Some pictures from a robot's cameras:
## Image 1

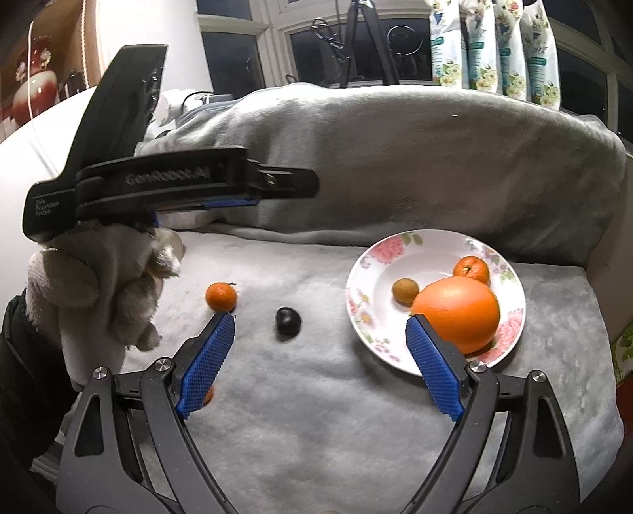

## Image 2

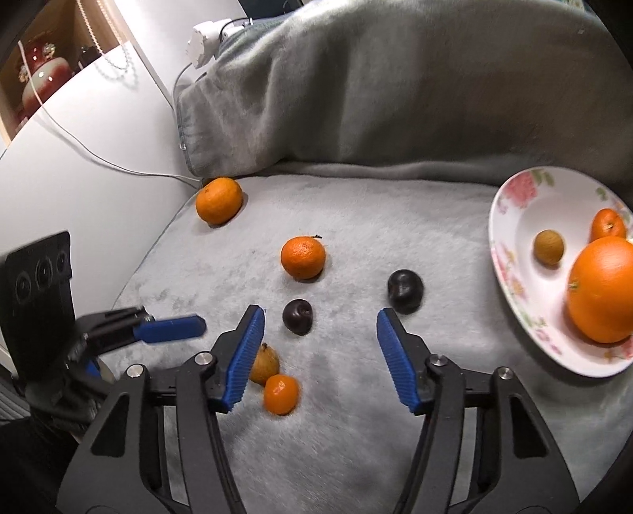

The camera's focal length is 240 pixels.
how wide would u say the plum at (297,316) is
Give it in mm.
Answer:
23 millimeters
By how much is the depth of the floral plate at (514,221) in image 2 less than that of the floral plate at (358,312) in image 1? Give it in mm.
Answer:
67 millimeters
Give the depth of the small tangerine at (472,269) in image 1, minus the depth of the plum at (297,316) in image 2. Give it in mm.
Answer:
32 millimeters
